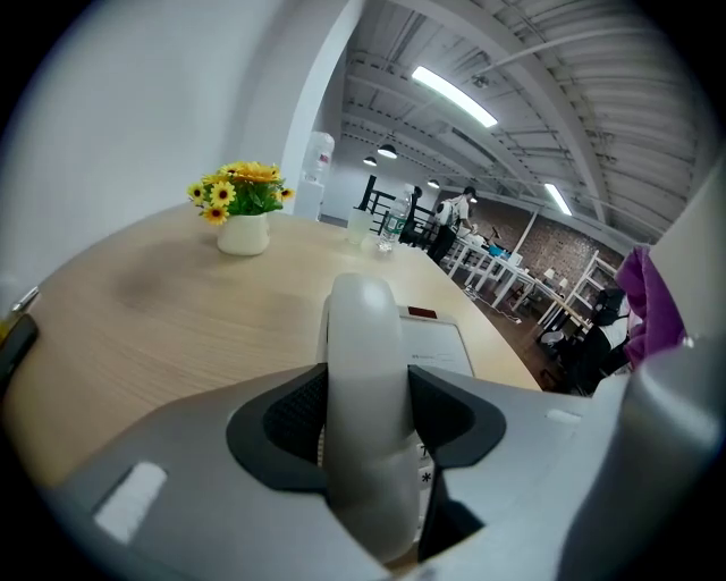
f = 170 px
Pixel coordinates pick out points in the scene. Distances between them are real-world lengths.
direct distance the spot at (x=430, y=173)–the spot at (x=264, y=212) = 252.9 in
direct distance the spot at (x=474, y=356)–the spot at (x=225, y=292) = 16.2 in
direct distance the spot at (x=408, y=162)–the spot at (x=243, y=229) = 246.3 in
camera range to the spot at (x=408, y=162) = 191.0 in
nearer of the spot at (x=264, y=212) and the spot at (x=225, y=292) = the spot at (x=225, y=292)
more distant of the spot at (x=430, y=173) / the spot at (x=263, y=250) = the spot at (x=430, y=173)
